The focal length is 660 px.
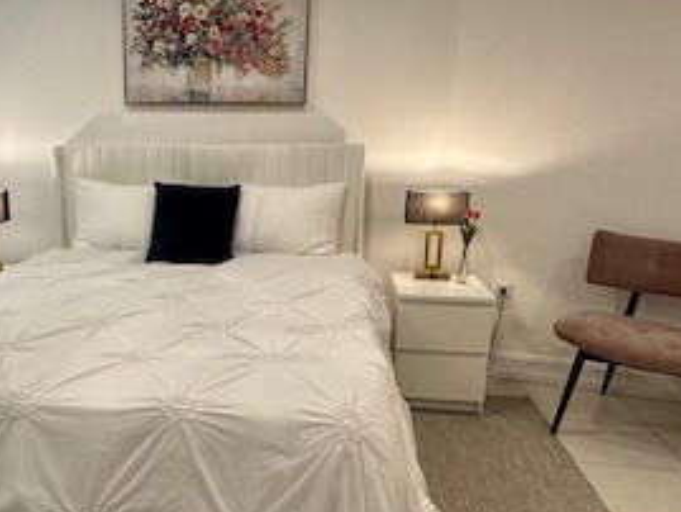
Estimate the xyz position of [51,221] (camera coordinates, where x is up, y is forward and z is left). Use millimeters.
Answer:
(198, 3595, 1665)

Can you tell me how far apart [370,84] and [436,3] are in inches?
18.7

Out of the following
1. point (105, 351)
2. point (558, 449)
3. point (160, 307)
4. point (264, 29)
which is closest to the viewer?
point (105, 351)

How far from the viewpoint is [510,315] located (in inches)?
146

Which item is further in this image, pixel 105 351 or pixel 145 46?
pixel 145 46

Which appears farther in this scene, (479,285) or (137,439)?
(479,285)

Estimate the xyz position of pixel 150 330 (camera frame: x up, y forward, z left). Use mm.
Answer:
(-222, 1885, 570)

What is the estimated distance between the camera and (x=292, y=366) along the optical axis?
1672 millimetres

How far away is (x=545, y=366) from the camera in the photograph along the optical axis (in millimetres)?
3722

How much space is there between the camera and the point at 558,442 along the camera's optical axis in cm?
298

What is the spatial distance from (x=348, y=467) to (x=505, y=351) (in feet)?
8.06

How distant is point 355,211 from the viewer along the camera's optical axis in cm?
352

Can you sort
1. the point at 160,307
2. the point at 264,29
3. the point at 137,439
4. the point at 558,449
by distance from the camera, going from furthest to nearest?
the point at 264,29, the point at 558,449, the point at 160,307, the point at 137,439

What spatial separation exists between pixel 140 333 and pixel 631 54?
273 cm

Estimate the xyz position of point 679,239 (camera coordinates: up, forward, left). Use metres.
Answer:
(0.06, 3.55, -1.57)

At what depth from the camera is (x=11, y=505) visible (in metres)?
1.41

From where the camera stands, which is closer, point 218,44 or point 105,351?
point 105,351

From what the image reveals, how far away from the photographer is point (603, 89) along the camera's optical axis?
351cm

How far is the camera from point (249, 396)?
1500mm

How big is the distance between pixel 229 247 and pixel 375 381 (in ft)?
5.27

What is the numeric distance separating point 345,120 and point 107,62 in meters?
1.32

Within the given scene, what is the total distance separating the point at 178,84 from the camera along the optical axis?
3.51 meters

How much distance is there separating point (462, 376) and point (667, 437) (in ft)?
2.85
